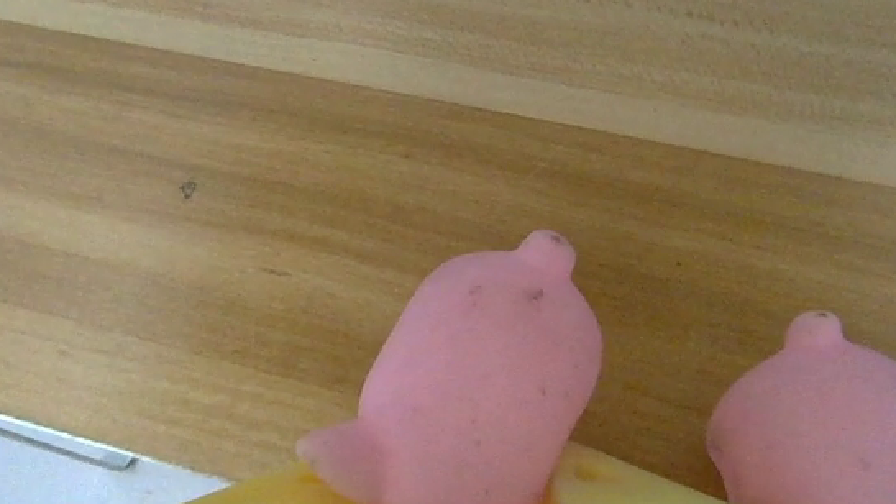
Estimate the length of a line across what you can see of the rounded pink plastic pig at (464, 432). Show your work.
Real size ~ 3.5 cm
Edge pixels: (323, 479), (591, 391)
Apparent size = sqrt((591 - 323)**2 + (479 - 391)**2) = 282 px
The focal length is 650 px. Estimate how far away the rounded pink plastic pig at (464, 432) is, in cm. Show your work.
Depth = focal length * real size / apparent size = 650 * 3.5 / 282 = 8.1 cm
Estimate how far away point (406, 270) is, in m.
0.114
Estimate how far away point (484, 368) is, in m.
0.077
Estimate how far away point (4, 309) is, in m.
0.114
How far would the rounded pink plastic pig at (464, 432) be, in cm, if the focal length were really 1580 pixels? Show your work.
Depth = focal length * real size / apparent size = 1580 * 3.5 / 282 = 19.6 cm
